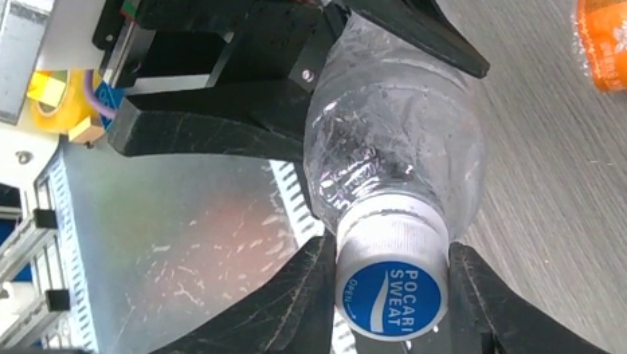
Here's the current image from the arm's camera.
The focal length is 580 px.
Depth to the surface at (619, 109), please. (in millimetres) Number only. 346
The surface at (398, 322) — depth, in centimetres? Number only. 13.7
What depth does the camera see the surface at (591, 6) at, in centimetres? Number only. 30.3
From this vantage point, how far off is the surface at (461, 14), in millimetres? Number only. 437
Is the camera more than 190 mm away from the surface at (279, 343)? no
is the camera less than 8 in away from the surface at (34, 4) yes
